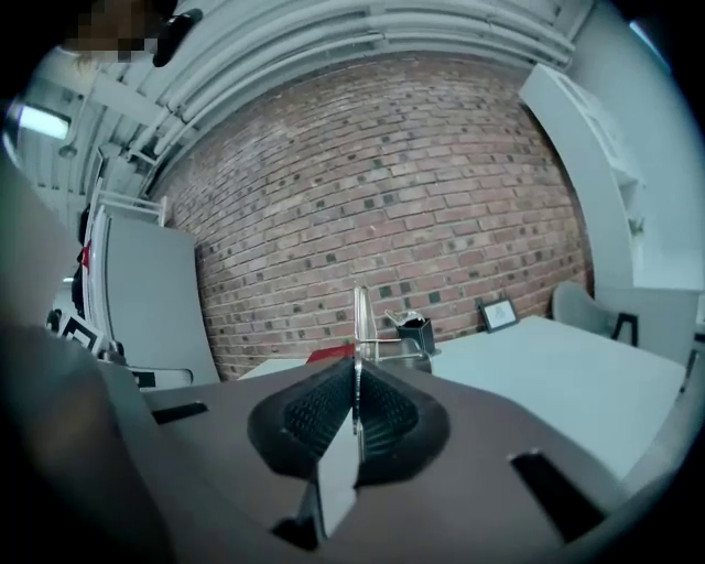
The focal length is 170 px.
What distance is the point at 308,289 from the camera at?
Options: 941 mm | 665 mm
Answer: 665 mm
Which is nearer in depth, the point at 369,169 or the point at 228,171?
Options: the point at 369,169 | the point at 228,171
Answer: the point at 369,169
What's the distance between the point at 227,154 and the point at 268,264?
Options: 205 mm | 417 mm | 101 mm | 847 mm
Answer: 847 mm
Is the point at 296,320 located more distant from the camera compared to the point at 199,275?
Options: Yes | No
Answer: No
Distance of the point at 268,264 from camera < 1700 mm?
Options: Yes | No
Answer: Yes
Tell me the distance from the viewpoint to the point at 227,154.
Options: 420 mm | 759 mm
Answer: 759 mm
